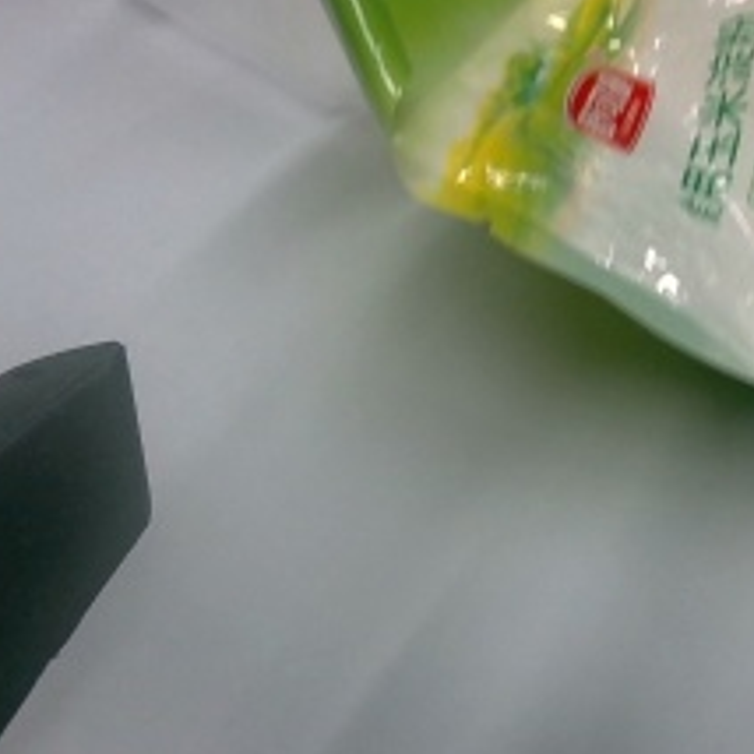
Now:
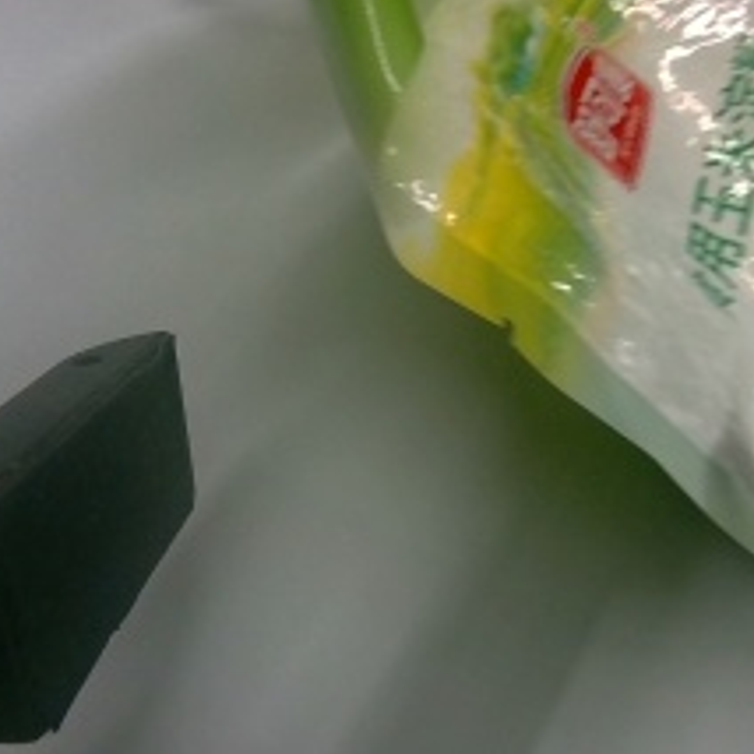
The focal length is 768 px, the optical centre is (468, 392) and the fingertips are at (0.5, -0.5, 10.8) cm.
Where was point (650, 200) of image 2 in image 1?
[646, 158]
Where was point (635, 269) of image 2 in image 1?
[627, 204]
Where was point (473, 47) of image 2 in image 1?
[490, 82]
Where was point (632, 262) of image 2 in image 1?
[625, 200]
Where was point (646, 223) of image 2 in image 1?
[641, 174]
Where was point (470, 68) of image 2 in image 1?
[485, 94]
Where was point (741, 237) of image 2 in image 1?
[729, 169]
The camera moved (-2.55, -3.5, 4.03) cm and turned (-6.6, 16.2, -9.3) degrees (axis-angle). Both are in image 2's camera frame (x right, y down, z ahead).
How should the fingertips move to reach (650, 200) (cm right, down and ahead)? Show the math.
Match in image 1: (646, 158)
Lens distortion: small
Corrected for the turn = (646, 158) rotated by (6.6, -16.2, 9.3) degrees = (472, 82)
Shift in x = 472 - 650 = -178 px
Pixels from centre = 472 - 468 = 4 px
Depth = (focal length * move right - pixels from centre * move ahead) / shift = (768 * (-2.55) - 4 * 4.03) / (-178) = (-1958.4 - 16.12) / (-178) = -1974.52 / (-178) = 11.1 cm
Right of the camera = (x - centre x) * depth / focal length = (650 - 468) * 11.1 / 768 = 2.6 cm
Down from the camera = (y - centre y) * depth / focal length = (200 - 392) * 11.1 / 768 = -2.8 cm
From the fingertips = (right, down, depth) - fingertips = (2.6, -2.8, 11.1) - (0.5, -0.5, 10.8) = (2.1, -2.3, 0.3) cm
Between the fingers? no
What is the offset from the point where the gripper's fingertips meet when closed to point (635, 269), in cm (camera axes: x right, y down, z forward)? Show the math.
Match in image 1: (627, 204)
Lens distortion: small
Corrected for the turn = (627, 204) rotated by (6.6, -16.2, 9.3) degrees = (446, 124)
Shift in x = 446 - 635 = -189 px
Pixels from centre = 446 - 468 = -22 px
Depth = (focal length * move right - pixels from centre * move ahead) / shift = (768 * (-2.55) - (-22) * 4.03) / (-189) = (-1958.4 - (-88.66)) / (-189) = -1869.74 / (-189) = 9.9 cm
Right of the camera = (x - centre x) * depth / focal length = (635 - 468) * 9.9 / 768 = 2.2 cm
Down from the camera = (y - centre y) * depth / focal length = (269 - 392) * 9.9 / 768 = -1.6 cm
From the fingertips = (right, down, depth) - fingertips = (2.2, -1.6, 9.9) - (0.5, -0.5, 10.8) = (1.7, -1.1, -0.9) cm
Between the fingers? maybe
